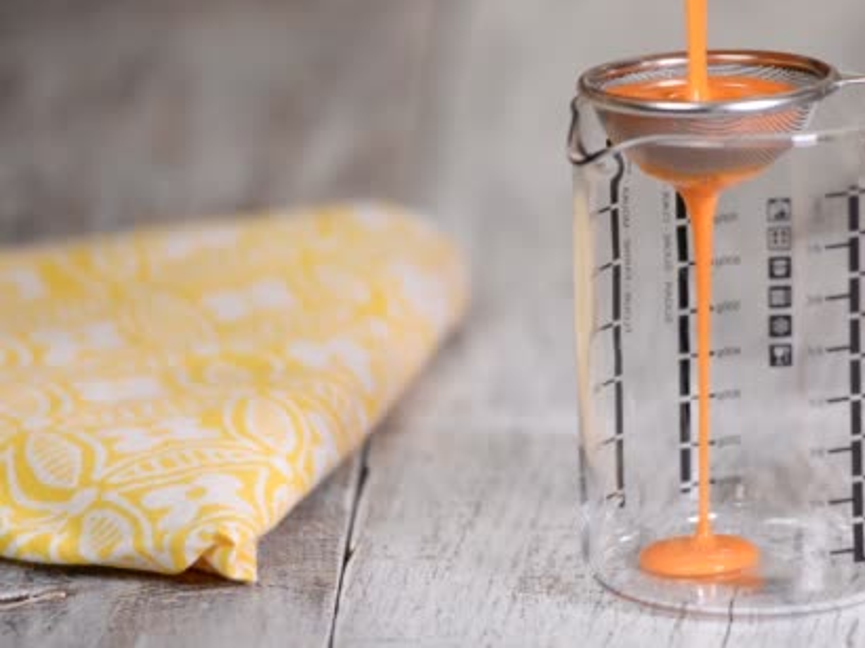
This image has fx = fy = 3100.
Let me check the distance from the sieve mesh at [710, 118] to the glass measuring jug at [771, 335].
3.6 in
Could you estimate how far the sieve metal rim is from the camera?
33.3 in
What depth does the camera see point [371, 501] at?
38.0 in
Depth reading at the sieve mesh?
33.4 in
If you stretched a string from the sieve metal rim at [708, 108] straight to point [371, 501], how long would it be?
7.6 in
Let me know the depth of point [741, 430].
36.7 in
